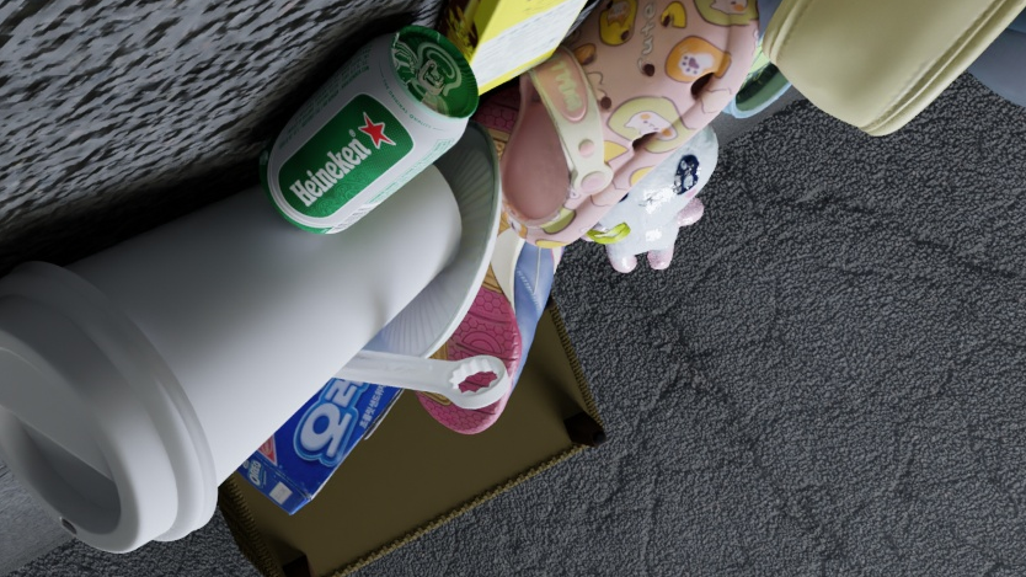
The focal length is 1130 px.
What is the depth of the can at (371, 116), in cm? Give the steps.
Edges: (274, 206), (460, 50)
True span parallel to the image plane ≈ 10.1 cm
Span in the image = √((460 - 274)² + (206 - 50)²) = 243 px
Depth = focal length · true span / span in the image = 1130 · 10.1 / 243 = 47.0 cm
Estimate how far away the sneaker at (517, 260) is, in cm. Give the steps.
Edges: (519, 90), (450, 430)
True span parallel to the image plane ≈ 22.5 cm
Span in the image = √((519 - 450)² + (430 - 90)²) = 347 px
Depth = focal length · true span / span in the image = 1130 · 22.5 / 347 = 73.3 cm
